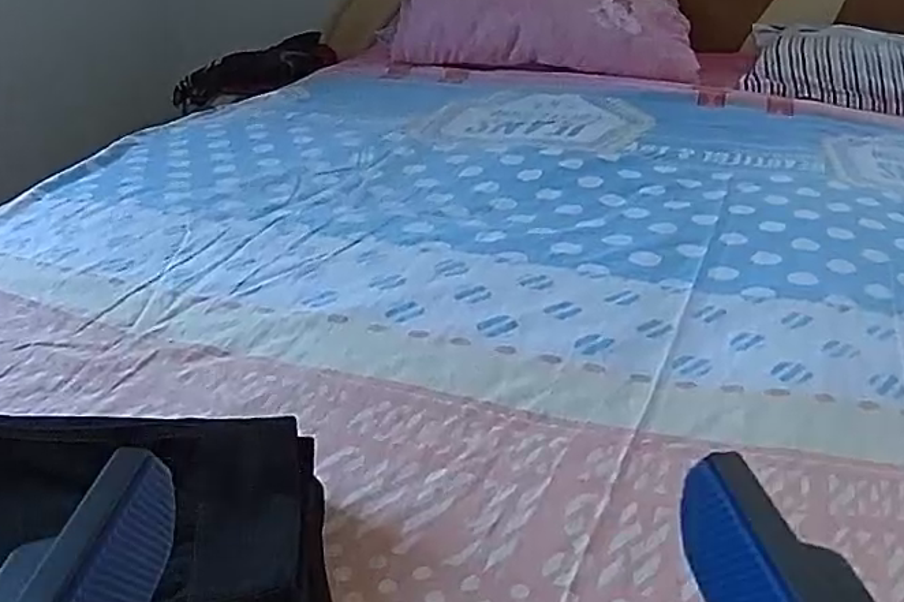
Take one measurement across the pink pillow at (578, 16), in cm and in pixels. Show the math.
True span ~ 56.6 cm
Opposite edges: (402, 5), (689, 24)
Span in pixels = sqrt((689 - 402)**2 + (24 - 5)**2) = 288 px
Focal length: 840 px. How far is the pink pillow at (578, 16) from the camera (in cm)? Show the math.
Distance from the camera = focal length * true span / span in pixels = 840 * 56.6 / 288 = 165.1 cm
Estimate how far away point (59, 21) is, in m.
1.870
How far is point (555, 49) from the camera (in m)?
1.519
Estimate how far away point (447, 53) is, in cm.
159.3
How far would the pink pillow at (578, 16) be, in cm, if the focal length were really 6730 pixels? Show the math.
Distance from the camera = focal length * true span / span in pixels = 6730 * 56.6 / 288 = 1322.6 cm
